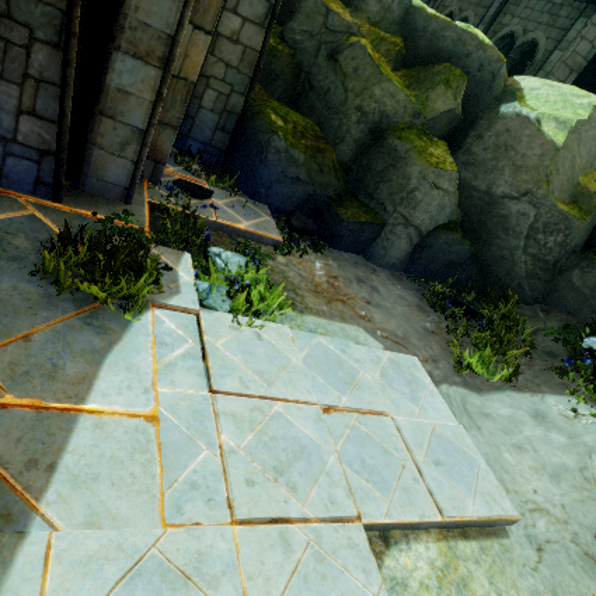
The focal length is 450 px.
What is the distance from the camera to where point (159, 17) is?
4715 millimetres

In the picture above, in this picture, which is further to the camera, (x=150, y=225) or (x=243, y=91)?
(x=243, y=91)

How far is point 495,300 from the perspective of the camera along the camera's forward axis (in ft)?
27.9

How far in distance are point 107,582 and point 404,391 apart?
400cm

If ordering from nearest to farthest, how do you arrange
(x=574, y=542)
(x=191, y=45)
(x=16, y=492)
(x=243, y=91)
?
(x=16, y=492), (x=574, y=542), (x=191, y=45), (x=243, y=91)

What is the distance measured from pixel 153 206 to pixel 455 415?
16.4 ft

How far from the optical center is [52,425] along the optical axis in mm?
2983

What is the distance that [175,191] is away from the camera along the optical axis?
6802mm

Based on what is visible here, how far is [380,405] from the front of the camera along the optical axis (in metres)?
5.08

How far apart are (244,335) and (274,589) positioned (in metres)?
2.39

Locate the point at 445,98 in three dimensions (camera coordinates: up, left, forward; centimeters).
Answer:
(369, -270, 852)

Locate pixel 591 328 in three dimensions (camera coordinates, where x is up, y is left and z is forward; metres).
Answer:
(-0.51, -4.83, 7.76)

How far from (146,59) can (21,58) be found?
4.25 feet

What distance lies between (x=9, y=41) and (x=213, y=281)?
9.91 ft

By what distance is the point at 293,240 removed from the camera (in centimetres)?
775

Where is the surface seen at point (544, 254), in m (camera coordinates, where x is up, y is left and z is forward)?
(0.80, -4.48, 8.51)

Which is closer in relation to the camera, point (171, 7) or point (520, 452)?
point (171, 7)

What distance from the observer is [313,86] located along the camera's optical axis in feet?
29.4

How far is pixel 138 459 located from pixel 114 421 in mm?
347

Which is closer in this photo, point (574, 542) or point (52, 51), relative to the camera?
point (52, 51)

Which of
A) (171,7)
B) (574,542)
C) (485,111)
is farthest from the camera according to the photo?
(485,111)

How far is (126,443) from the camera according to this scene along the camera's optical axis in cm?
316

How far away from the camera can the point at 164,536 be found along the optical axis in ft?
9.21
